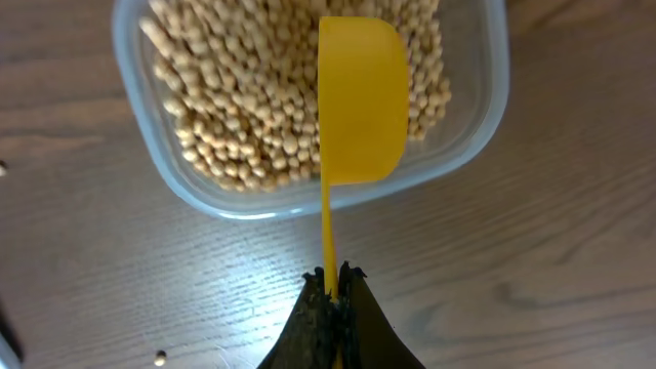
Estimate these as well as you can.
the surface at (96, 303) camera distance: 0.221 m
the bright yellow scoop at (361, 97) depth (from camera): 0.104 m
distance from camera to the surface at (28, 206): 0.202 m
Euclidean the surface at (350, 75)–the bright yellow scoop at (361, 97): 0.008 m
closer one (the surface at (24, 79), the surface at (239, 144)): The surface at (239, 144)
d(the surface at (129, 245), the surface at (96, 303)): 0.048 m
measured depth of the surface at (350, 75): 0.103 m
